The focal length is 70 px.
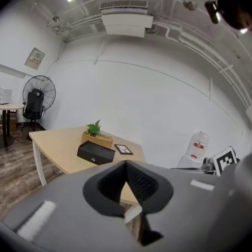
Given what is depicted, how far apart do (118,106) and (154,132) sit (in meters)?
0.750

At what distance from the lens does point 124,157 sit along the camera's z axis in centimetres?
65.7

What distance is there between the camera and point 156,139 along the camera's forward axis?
3.915 ft

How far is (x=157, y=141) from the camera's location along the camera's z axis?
3.914ft

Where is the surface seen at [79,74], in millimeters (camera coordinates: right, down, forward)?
(-1024, -1137, 1278)

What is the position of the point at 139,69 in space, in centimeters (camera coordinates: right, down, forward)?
(24.9, -105.3, 116.6)

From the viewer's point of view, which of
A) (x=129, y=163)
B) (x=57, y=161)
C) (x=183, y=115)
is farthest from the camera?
(x=183, y=115)

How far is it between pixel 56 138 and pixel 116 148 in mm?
590

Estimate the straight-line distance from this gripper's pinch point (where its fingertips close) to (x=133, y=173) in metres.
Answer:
0.024

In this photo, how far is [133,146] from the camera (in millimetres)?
1052

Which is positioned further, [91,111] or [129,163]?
[91,111]

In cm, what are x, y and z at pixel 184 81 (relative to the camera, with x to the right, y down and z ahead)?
(113.3, -85.4, 109.5)

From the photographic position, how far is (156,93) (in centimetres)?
116.0

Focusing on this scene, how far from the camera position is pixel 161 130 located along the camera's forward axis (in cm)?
118.0

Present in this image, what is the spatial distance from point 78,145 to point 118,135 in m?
0.753

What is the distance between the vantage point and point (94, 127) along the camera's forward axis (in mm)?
666

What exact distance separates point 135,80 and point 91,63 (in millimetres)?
1095

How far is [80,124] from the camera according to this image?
131.3 cm

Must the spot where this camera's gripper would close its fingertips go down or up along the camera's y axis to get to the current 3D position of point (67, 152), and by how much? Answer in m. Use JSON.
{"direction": "down", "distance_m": 0.132}

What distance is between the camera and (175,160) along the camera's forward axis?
117.5 centimetres

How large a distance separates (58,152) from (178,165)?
1759 millimetres

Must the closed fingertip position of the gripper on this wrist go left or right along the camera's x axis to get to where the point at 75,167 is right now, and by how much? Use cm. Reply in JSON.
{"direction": "left", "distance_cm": 28.3}

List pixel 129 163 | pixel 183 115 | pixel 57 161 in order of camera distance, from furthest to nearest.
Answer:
pixel 183 115
pixel 57 161
pixel 129 163

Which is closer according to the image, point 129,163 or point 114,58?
point 129,163

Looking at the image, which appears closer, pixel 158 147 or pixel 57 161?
pixel 57 161

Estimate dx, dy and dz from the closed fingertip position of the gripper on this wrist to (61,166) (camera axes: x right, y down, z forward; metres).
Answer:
(-0.341, 0.166, 0.176)

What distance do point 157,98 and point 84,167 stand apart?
131.8cm
